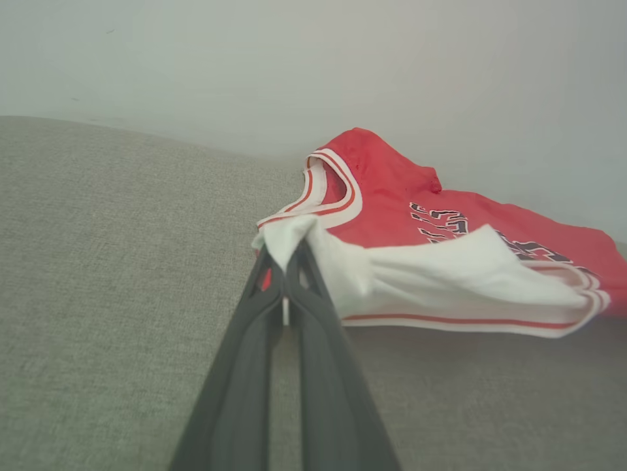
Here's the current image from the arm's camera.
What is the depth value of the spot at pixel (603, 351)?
0.259 m
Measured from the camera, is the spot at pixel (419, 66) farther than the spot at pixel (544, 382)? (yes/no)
yes
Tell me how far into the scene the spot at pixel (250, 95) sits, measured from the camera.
0.483 m
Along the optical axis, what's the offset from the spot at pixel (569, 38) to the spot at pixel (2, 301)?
-0.294 m
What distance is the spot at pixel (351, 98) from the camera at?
0.493 m
